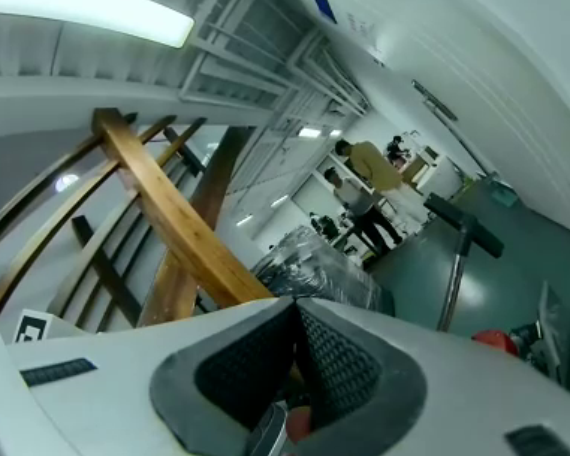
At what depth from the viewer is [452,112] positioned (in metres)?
0.951

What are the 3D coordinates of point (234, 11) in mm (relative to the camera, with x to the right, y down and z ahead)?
(-370, -1412, 1068)

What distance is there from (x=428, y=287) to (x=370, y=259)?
139.3cm

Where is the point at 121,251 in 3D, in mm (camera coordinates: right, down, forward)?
(-1658, 295, 2084)

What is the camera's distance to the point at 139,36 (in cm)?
78.2

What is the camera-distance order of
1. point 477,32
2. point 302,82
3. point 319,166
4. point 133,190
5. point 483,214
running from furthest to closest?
point 319,166 > point 302,82 > point 483,214 > point 133,190 > point 477,32

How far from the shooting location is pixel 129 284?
6.401ft

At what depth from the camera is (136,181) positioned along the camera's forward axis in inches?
38.68

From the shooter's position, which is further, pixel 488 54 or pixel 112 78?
pixel 112 78

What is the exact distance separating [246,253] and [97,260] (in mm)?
1846

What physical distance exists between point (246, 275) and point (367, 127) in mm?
4930

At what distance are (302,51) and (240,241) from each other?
2.571 meters

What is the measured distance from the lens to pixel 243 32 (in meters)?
1.391

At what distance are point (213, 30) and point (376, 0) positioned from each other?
1137mm

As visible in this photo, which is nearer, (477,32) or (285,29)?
(477,32)

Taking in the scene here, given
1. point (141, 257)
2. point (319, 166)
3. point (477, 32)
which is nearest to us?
point (477, 32)

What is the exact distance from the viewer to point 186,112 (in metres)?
1.632

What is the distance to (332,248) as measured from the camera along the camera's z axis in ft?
6.231

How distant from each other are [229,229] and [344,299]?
2194mm

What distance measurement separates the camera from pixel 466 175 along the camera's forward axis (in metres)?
2.721

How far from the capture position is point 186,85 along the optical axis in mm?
1394

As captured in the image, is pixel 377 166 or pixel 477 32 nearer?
pixel 477 32

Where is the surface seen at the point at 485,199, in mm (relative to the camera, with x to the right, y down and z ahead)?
(1823, -187, 1622)
